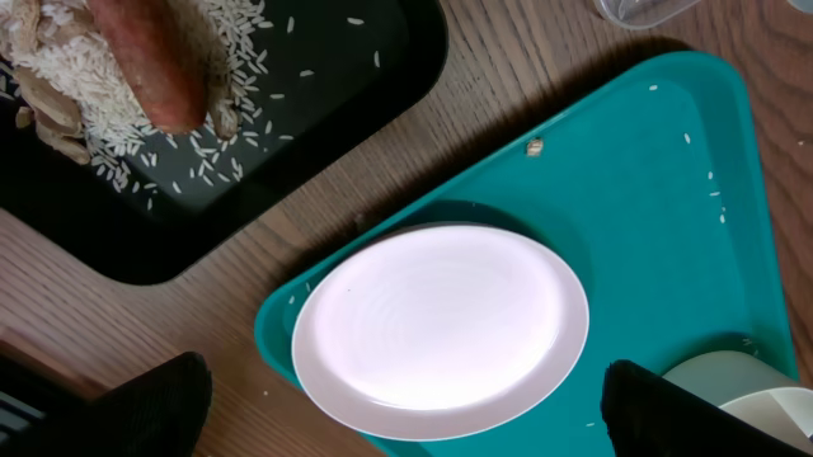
Report the distance the teal tray at x=614, y=198 lies ahead of the fingertips along the gripper's heading. In centimetres, please.

Around 15.4 centimetres to go.

You're trying to reach the black tray at x=140, y=245. Move left or right?

Should be left.

In the direction the fingers point, how far is the black tray at x=140, y=245 ahead of the jaws? In centimetres, please.

About 11.0 centimetres, forward only.

Left/right offset of the teal tray at x=614, y=198 with respect to the end effector? In centimetres, please.

From here, 12.1 centimetres to the right.

